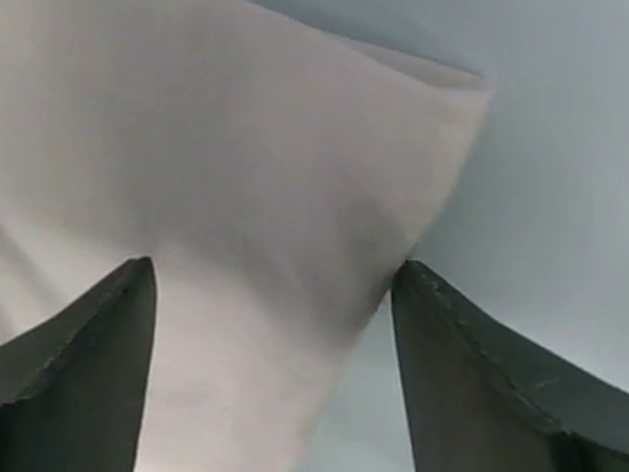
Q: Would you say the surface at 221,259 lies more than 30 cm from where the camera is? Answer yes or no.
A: no
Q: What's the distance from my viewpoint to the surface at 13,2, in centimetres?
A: 13.2
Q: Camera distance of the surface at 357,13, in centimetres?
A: 12.1
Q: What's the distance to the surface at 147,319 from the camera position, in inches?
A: 5.5
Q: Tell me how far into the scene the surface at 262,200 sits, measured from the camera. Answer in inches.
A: 5.7
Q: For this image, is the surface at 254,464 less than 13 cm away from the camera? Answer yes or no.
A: no
